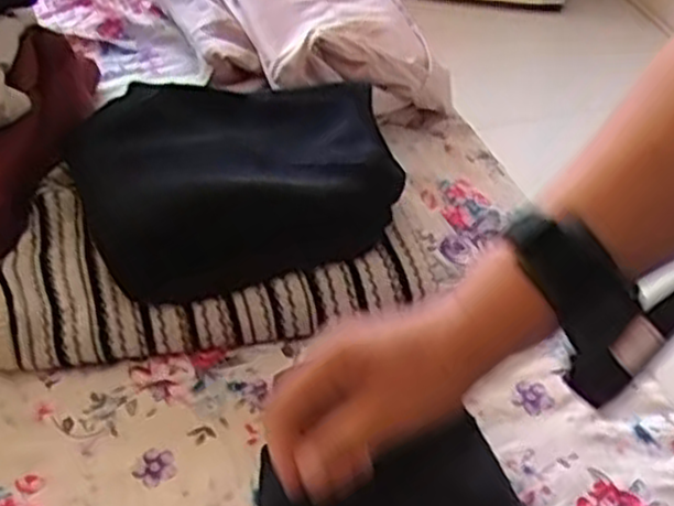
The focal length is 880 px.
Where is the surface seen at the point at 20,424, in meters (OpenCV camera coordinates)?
(-0.238, 0.129, 0.647)

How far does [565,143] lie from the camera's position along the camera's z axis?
7.349 ft

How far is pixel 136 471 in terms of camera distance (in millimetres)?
614

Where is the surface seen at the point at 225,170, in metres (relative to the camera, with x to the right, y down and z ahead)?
(-0.087, -0.064, 0.682)

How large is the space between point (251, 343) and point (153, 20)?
1.753ft

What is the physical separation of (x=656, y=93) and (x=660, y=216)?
58 millimetres

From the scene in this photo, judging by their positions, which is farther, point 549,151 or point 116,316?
point 549,151

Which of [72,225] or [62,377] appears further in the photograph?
[72,225]

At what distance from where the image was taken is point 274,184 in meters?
0.682

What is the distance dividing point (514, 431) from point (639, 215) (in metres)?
0.255

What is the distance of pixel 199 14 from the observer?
97.5cm

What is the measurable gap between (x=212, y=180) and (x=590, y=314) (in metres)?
0.332

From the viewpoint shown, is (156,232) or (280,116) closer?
(156,232)

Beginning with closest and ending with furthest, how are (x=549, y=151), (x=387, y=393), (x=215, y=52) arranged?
(x=387, y=393)
(x=215, y=52)
(x=549, y=151)

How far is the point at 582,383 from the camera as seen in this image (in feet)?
1.446

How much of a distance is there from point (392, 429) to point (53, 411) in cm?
32.6

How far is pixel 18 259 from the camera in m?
0.698

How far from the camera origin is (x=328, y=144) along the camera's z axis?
744mm

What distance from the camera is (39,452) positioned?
0.628 meters

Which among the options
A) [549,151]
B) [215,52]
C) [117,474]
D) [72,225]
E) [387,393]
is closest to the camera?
[387,393]

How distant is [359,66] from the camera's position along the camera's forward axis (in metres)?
0.858

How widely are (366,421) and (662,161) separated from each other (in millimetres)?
187

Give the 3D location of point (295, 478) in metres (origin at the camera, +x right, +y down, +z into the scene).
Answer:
(-0.021, 0.114, 0.440)
